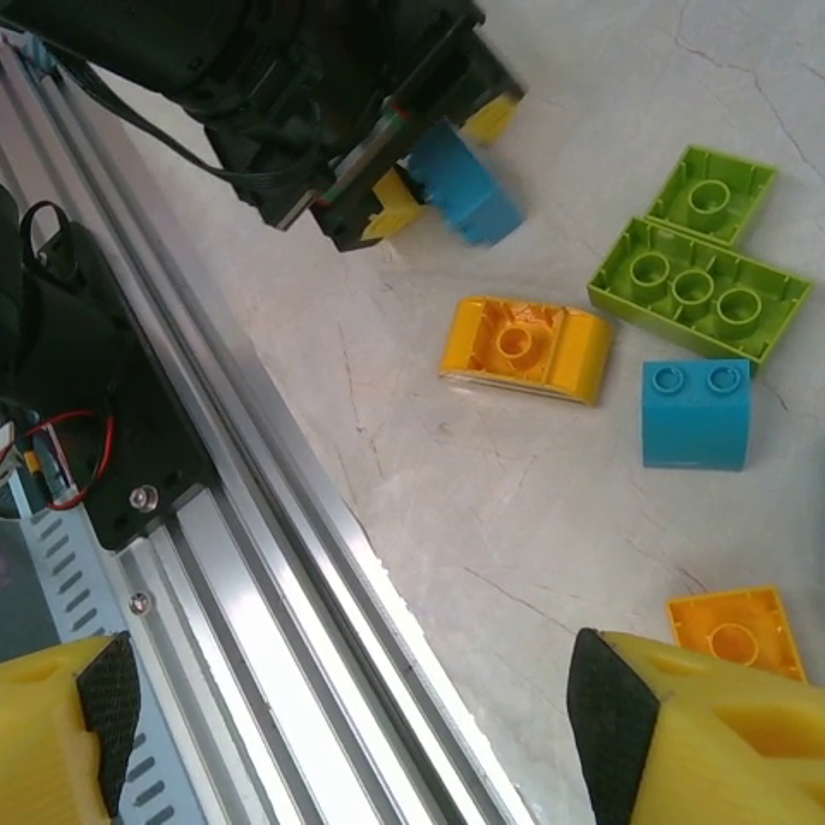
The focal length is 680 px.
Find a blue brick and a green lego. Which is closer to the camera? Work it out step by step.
Blue brick: pixel (695, 399), depth ≈ 21.7 cm
Green lego: pixel (690, 291), depth ≈ 24.0 cm
Depths: 21.7 < 24.0
Answer: blue brick
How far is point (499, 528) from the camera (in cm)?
26.1
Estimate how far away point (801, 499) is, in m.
0.222
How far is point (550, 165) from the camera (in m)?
0.291
